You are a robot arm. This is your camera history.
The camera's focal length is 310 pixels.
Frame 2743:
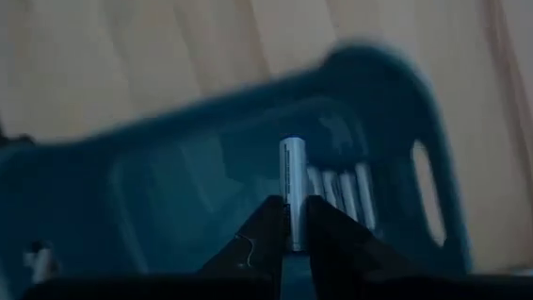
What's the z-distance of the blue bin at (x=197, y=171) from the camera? 20.0 cm
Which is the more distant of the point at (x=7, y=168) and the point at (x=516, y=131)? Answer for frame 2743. the point at (x=516, y=131)
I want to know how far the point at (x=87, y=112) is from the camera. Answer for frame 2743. 21.1 cm
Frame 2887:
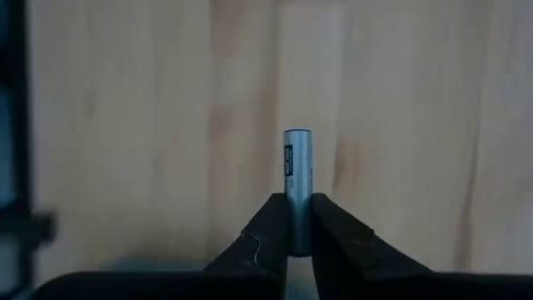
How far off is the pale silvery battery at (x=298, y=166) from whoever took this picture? 10.5 cm
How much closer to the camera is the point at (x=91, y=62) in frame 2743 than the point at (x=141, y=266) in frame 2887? 3.4 cm
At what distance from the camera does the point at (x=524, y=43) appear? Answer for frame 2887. 19.1 cm
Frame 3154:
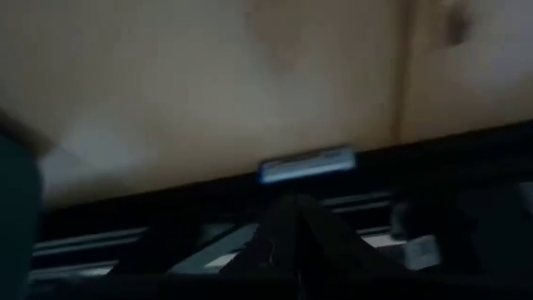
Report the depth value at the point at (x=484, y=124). 11.9 cm
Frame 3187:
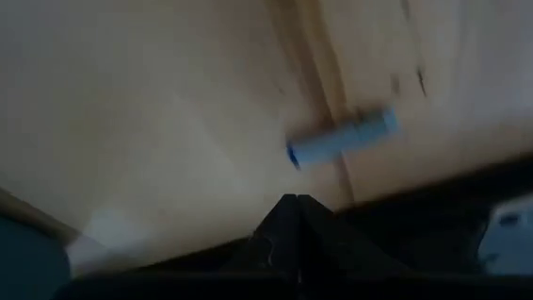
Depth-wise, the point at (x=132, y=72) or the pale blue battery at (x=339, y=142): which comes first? the point at (x=132, y=72)
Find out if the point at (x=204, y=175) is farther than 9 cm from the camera yes
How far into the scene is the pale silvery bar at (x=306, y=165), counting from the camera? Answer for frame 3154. 13.2 cm
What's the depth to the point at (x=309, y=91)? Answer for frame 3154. 10.3 cm
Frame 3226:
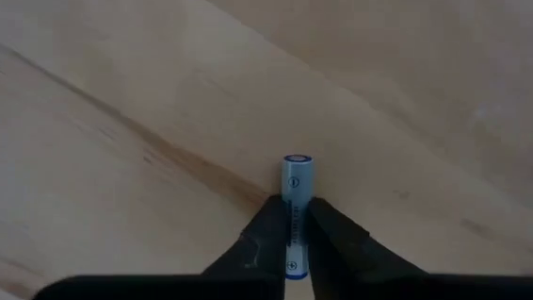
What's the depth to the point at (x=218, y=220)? 10.9 cm
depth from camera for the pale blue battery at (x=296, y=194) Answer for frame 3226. 10.0 cm
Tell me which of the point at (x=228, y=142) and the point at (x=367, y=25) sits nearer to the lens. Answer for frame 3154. the point at (x=367, y=25)
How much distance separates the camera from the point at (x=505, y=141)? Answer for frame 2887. 19.6 cm
